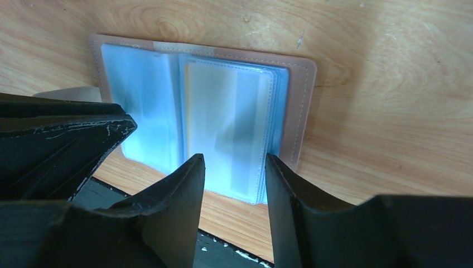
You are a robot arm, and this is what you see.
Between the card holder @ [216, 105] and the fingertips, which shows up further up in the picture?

The card holder @ [216, 105].

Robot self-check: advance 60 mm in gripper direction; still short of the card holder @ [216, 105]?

No.

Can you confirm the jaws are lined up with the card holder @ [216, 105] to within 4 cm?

Yes.

